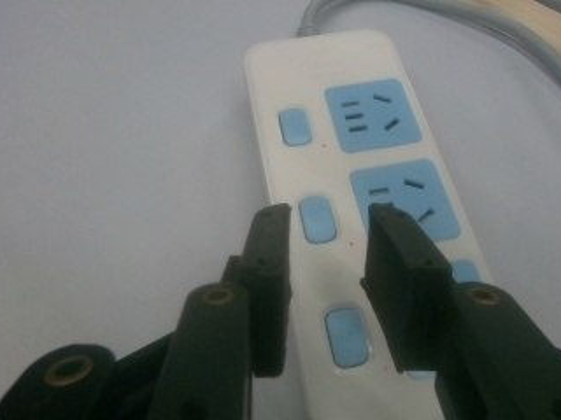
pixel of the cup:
not in frame
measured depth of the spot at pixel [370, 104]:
6.3 inches
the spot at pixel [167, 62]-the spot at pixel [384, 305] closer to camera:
the spot at pixel [384, 305]
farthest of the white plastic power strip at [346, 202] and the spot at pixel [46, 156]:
the spot at pixel [46, 156]
